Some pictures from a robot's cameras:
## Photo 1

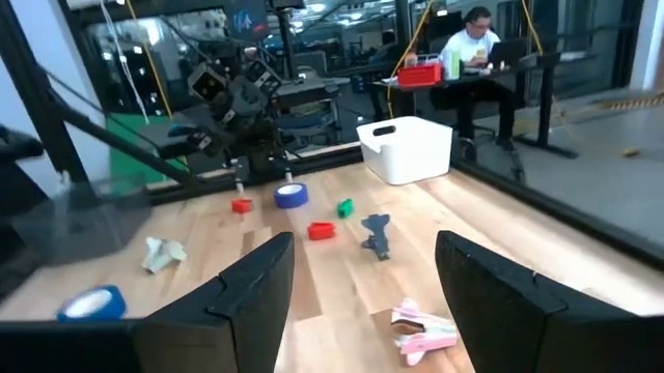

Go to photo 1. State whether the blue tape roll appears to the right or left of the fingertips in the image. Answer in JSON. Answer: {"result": "left"}
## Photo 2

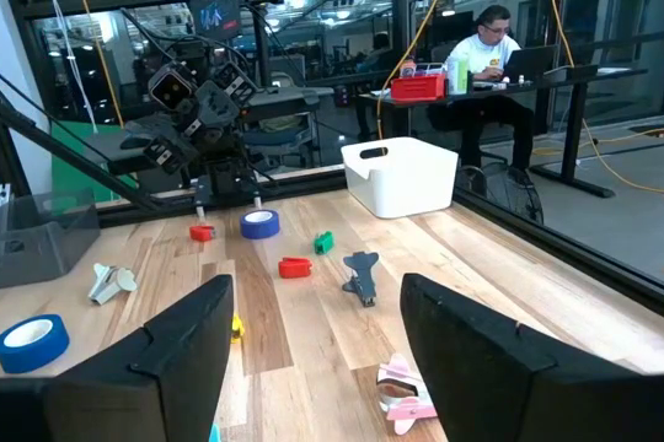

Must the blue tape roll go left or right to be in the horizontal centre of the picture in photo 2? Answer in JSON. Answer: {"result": "right"}
